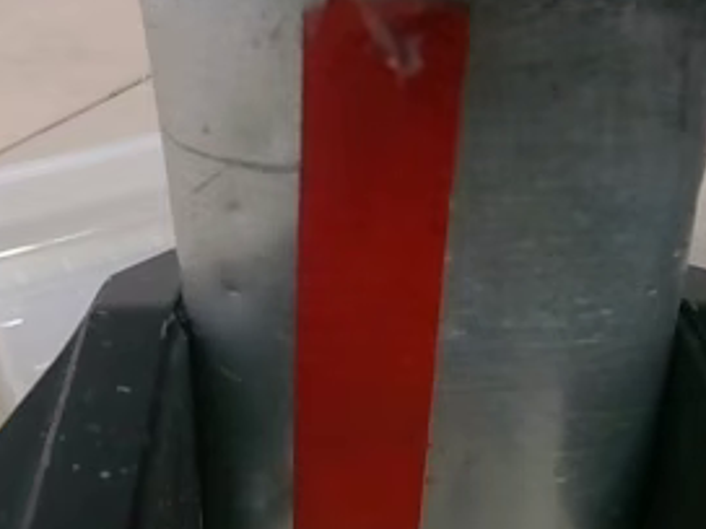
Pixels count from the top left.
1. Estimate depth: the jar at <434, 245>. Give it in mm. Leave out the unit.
65
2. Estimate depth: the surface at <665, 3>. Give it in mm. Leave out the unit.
61
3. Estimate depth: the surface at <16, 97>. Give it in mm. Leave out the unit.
382
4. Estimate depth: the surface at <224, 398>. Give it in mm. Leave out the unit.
78
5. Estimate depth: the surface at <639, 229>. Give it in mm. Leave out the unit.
68
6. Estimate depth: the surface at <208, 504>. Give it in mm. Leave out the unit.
84
